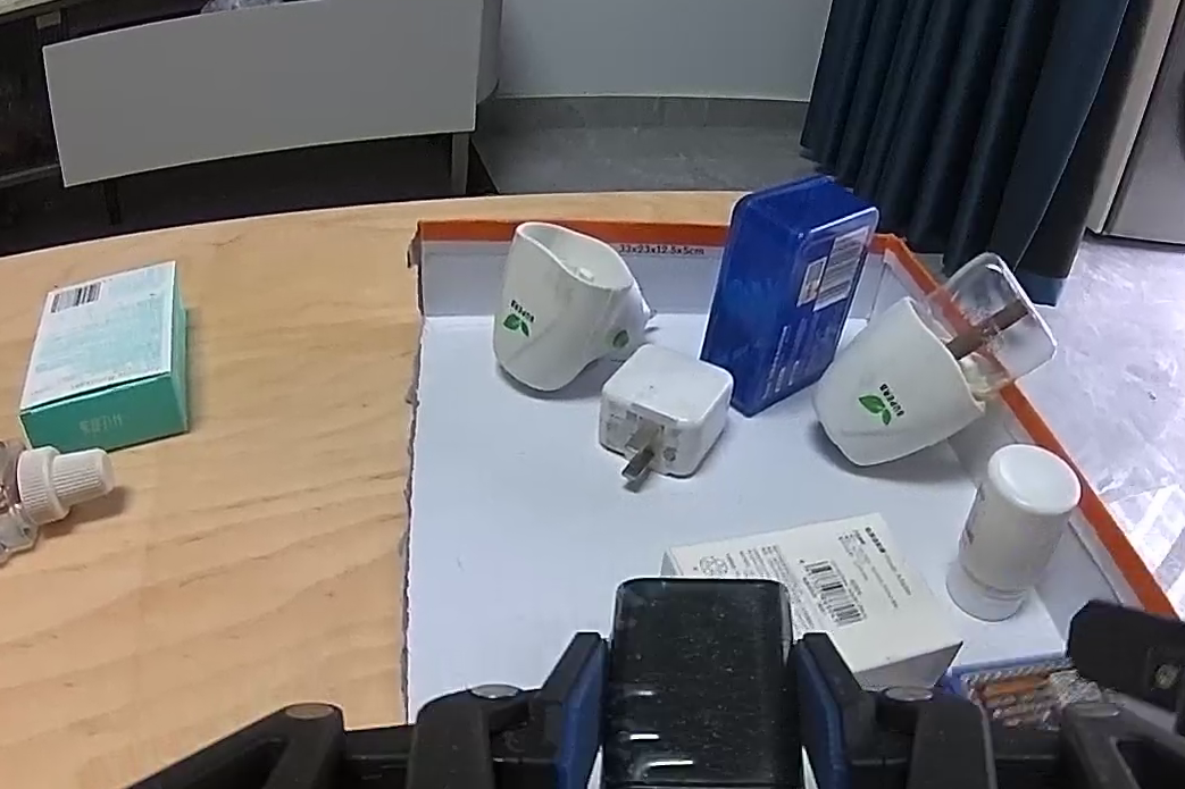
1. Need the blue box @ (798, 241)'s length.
About 102 millimeters
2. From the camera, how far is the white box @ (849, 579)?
About 256 millimeters
